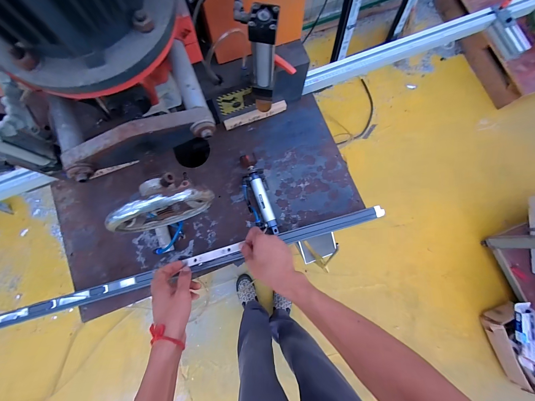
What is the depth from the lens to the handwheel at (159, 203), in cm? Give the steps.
Edges: (104, 224), (214, 196)
Actual span across the view ≈ 12.9 cm
Span in pixels = √((214 − 104)² + (224 − 196)²) = 114 px
Focal length ≈ 230 px
Distance from the camera = focal length × actual span / span in pixels = 230 × 12.9 / 114 = 26.0 cm
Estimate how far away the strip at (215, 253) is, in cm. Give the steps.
Edges: (184, 262), (240, 244)
Actual span across the view ≈ 13.5 cm
Span in pixels = √((240 − 184)² + (262 − 244)²) = 59 px
Distance from the camera = focal length × actual span / span in pixels = 230 × 13.5 / 59 = 52.6 cm
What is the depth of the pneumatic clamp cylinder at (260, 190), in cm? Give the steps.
Edges: (245, 155), (266, 231)
Actual span across the view ≈ 20.8 cm
Span in pixels = √((266 − 245)² + (231 − 155)²) = 79 px
Distance from the camera = focal length × actual span / span in pixels = 230 × 20.8 / 79 = 60.6 cm
